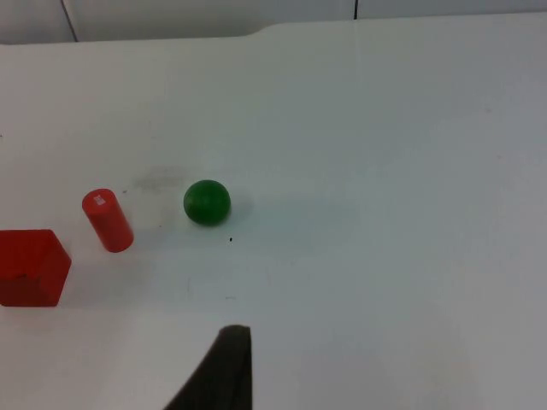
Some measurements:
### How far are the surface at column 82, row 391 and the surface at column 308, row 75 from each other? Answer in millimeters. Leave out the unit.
446

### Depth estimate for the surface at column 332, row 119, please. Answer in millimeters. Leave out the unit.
599

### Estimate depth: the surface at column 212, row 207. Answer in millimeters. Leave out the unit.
482

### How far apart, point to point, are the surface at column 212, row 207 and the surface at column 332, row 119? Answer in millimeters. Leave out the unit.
200

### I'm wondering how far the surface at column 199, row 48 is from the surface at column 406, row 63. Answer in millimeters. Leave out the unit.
275

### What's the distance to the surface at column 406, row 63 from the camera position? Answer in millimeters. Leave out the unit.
662

